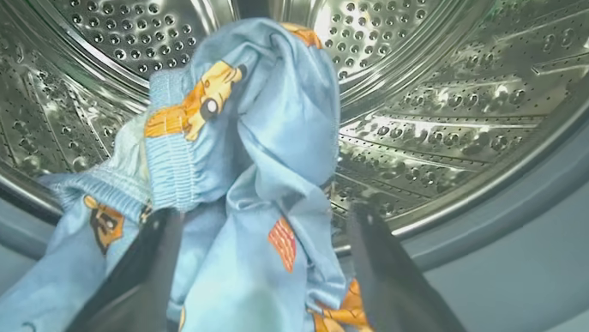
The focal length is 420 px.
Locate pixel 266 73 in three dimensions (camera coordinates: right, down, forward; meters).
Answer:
(-0.010, -0.034, 0.151)

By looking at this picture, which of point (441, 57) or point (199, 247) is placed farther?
point (441, 57)

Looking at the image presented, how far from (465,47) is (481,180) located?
0.796ft

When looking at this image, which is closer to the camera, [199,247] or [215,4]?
[199,247]

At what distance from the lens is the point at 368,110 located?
1.503 ft

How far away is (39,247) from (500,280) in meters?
0.19

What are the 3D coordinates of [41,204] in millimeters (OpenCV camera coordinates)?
(-112, 17, 181)

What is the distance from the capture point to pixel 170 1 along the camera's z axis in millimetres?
379

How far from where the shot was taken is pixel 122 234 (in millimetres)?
164

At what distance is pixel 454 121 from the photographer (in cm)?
39.1

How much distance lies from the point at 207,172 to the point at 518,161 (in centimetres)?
14.8

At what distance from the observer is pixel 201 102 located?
15.1 centimetres

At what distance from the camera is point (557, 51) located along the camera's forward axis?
1.070 feet

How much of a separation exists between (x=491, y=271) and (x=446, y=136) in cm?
21.8

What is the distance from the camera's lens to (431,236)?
217 millimetres

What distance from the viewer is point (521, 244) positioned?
0.19m

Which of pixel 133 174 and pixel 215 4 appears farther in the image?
pixel 215 4

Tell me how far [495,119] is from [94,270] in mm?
324

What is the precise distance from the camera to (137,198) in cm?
17.2

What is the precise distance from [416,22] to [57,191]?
379 mm

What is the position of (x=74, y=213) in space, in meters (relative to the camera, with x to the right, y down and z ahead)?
(-0.093, 0.020, 0.174)
